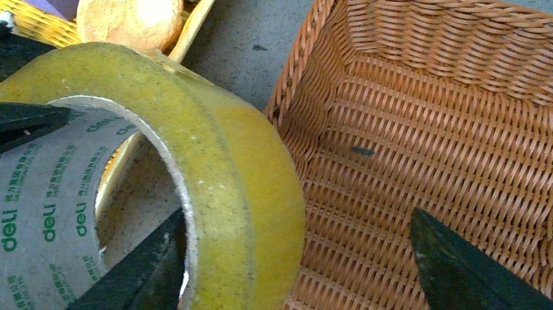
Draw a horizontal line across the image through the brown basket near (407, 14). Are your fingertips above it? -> no
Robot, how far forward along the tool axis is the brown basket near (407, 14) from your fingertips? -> about 199 mm
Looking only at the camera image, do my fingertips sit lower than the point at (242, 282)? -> no
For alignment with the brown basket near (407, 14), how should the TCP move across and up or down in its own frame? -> right: 98 mm, up: 15 mm
